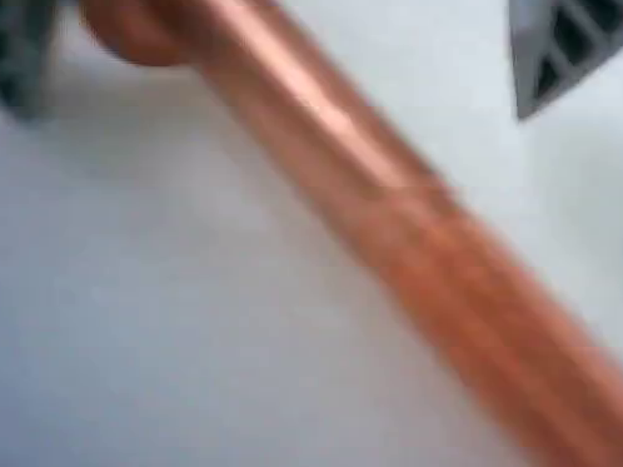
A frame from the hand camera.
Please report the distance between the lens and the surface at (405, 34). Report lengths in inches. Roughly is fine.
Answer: 4 in
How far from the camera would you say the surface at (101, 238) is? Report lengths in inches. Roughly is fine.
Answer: 6 in
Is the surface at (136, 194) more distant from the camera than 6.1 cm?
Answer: Yes
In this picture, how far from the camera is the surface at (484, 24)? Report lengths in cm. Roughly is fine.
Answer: 10 cm
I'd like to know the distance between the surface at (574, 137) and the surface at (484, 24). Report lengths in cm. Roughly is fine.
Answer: 3 cm
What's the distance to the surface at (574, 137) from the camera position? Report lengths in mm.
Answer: 110 mm
